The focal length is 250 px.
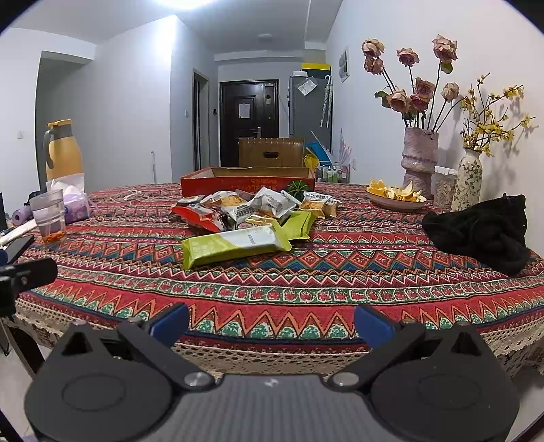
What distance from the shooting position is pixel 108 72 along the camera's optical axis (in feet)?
7.183

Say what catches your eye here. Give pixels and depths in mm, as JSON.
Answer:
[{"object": "shallow open red cardboard box", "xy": [248, 182], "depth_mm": 561}, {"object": "crumpled black cloth", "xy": [479, 231], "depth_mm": 307}]

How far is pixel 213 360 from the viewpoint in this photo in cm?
19.2

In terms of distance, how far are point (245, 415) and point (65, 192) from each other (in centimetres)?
72.8

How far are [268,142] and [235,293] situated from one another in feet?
4.296

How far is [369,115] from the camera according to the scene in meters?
1.491

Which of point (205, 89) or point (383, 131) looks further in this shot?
point (205, 89)

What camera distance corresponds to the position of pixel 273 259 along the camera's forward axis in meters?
0.334

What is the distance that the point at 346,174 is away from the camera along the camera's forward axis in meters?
2.122

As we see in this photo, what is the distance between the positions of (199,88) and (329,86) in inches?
84.00

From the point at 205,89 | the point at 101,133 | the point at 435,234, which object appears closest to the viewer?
the point at 435,234

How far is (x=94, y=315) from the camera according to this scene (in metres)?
0.208

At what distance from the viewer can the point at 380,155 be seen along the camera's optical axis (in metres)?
1.362

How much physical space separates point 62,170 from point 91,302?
62.1 cm

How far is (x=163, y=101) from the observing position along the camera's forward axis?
7.925 feet

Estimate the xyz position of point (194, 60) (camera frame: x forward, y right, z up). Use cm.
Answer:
(285.9, -116.6, 273.5)

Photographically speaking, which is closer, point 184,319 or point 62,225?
point 184,319

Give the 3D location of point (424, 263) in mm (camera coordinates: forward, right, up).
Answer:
(319, 218, -26)
